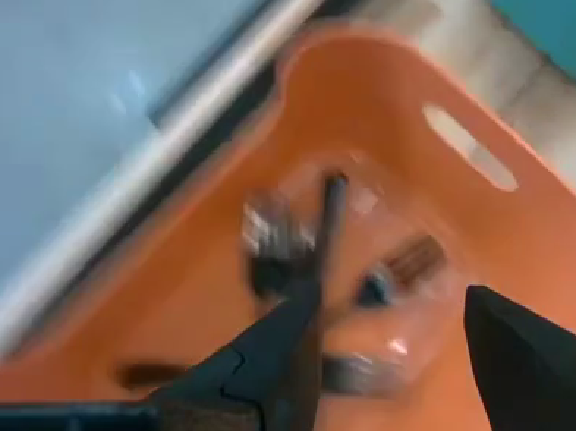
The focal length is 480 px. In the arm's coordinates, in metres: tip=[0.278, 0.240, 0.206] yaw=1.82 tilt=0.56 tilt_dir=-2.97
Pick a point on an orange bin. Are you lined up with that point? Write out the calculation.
Orange bin: pixel (523, 247)
Where the gripper would land: (355, 316)
Gap right in the picture ≈ 0.092 m
Gap up in the picture ≈ 0.036 m
Picture right, in the arm's axes = (cos(yaw), sin(yaw)) = (cos(1.82), sin(1.82)) = (-0.247, 0.969)
Picture up, in the arm's axes = (-sin(yaw), cos(yaw)) = (-0.969, -0.247)
Move = gap right · picture right + gap up · picture up = 0.092 · (-0.247, 0.969) + 0.036 · (-0.969, -0.247) = (-0.058, 0.080) m
Goal = tip + move = (0.278, 0.240) + (-0.058, 0.080) = (0.220, 0.320) m
Distance to move = √((-0.058)² + 0.080²) = 0.099 m
Lined up (within 0.02 m)? 0.099 ≥ 0.02, so no
